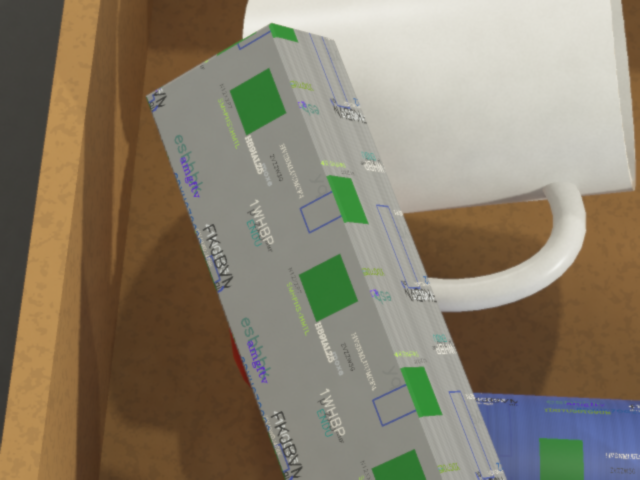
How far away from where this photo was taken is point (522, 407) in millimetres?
585

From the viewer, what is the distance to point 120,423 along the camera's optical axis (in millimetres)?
659

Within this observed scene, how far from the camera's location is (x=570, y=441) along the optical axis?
57.2cm

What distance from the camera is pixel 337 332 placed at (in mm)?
528

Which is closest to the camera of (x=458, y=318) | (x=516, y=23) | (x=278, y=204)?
(x=278, y=204)

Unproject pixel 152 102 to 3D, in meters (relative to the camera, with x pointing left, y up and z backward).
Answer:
(0.047, 0.039, -0.561)

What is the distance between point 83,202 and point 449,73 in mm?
115

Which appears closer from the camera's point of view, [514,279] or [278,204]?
[278,204]

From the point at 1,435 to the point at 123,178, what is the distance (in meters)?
0.096

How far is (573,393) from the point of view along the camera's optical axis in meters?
0.665

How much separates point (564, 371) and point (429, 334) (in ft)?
0.460

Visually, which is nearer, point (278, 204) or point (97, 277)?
point (278, 204)

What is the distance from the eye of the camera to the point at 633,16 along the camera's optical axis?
745 millimetres

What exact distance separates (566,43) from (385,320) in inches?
4.57

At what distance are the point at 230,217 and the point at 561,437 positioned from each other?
0.383 ft

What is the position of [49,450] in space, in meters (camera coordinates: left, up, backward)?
(0.074, -0.057, -0.541)

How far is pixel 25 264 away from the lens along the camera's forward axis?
693 mm

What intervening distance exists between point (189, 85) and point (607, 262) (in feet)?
0.655

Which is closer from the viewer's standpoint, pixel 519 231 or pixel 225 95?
pixel 225 95

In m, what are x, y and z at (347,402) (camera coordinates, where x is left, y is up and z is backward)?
(-0.007, -0.043, -0.526)

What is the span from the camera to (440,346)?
543 millimetres

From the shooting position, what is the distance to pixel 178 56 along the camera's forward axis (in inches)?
28.92

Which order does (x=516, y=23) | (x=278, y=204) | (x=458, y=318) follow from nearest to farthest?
1. (x=278, y=204)
2. (x=516, y=23)
3. (x=458, y=318)
